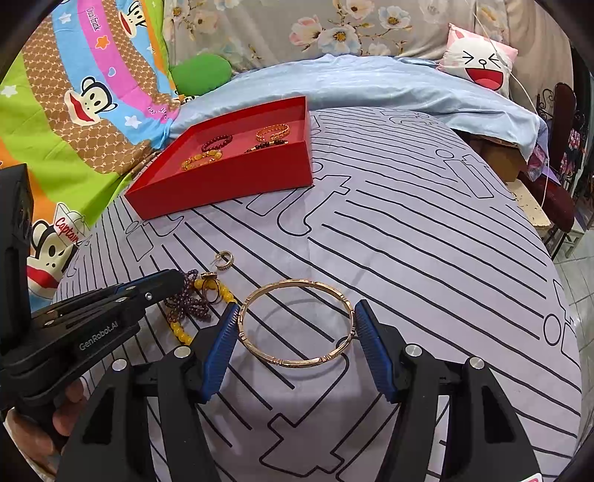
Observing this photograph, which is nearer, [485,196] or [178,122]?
[485,196]

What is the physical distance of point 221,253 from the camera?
192mm

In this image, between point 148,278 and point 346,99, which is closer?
point 148,278

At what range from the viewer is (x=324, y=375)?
0.117 meters

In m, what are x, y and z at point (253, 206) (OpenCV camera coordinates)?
(-0.046, -0.044, 0.229)

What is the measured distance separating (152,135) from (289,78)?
0.482 m

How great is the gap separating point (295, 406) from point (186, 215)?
23.2 centimetres

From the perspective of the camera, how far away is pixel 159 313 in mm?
166

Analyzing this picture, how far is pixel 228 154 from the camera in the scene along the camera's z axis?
1.120 ft

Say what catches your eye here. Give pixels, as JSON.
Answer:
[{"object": "dark purple bead strand", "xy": [185, 307]}, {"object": "gold bangle", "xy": [297, 323]}]

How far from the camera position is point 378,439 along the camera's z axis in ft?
0.277

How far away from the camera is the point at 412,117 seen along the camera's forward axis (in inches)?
13.28

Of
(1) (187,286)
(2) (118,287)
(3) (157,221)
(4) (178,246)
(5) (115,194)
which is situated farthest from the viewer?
(5) (115,194)

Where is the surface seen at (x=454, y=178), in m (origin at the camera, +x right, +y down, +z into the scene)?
(0.169, -0.077, 0.199)

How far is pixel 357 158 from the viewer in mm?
255

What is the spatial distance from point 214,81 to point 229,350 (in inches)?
50.34

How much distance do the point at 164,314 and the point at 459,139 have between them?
0.440m

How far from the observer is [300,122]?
375 millimetres
